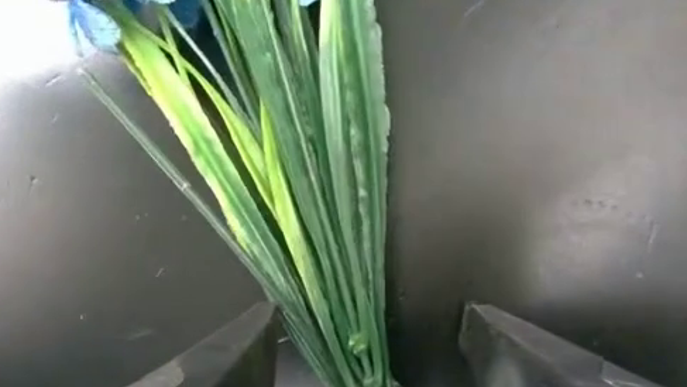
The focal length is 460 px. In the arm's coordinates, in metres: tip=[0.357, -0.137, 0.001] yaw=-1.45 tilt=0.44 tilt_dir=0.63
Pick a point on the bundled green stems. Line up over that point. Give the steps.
Bundled green stems: at (322, 288)
Where the gripper would land: (375, 321)
Gap right in the image ≈ -0.011 m
Gap up in the image ≈ 0.007 m
Image right, in the arm's axes = (cos(yaw), sin(yaw)) = (cos(-1.45), sin(-1.45)) = (0.121, -0.993)
Image up, in the arm's axes = (-sin(yaw), cos(yaw)) = (0.993, 0.121)
Move = gap right × image right + gap up × image up = -0.011 × (0.121, -0.993) + 0.007 × (0.993, 0.121) = (0.006, 0.012) m
New position = tip + move = (0.357, -0.137) + (0.006, 0.012) = (0.363, -0.125) m
Distance to move = √(0.006² + 0.012²) = 0.013 m
Lined up already (within 0.02 m)? 0.013 < 0.02, so yes
